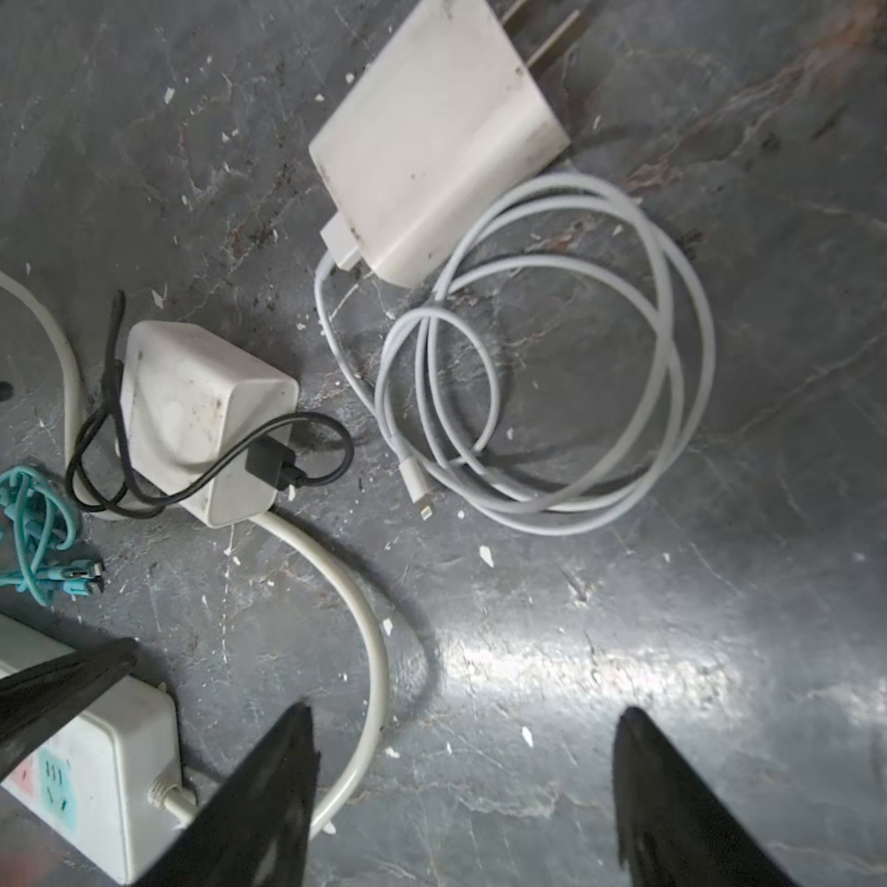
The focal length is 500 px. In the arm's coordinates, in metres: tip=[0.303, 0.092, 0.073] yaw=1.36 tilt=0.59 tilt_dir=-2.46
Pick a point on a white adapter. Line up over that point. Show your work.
White adapter: pixel (445, 127)
Where the gripper would land: (558, 597)
Offset right in the image ≈ -0.023 m
Offset up in the image ≈ 0.120 m
Image right, in the arm's axes = (cos(yaw), sin(yaw)) = (cos(1.36), sin(1.36)) = (0.209, 0.978)
Image up, in the arm's axes = (-sin(yaw), cos(yaw)) = (-0.978, 0.209)
Move = offset right × image right + offset up × image up = -0.023 × (0.209, 0.978) + 0.120 × (-0.978, 0.209) = (-0.122, 0.003) m
New position = tip + move = (0.303, 0.092) + (-0.122, 0.003) = (0.181, 0.095) m
Length of the move = √((-0.122)² + 0.003²) = 0.122 m
Lined up already (within 0.02 m)? 0.122 ≥ 0.02, so no
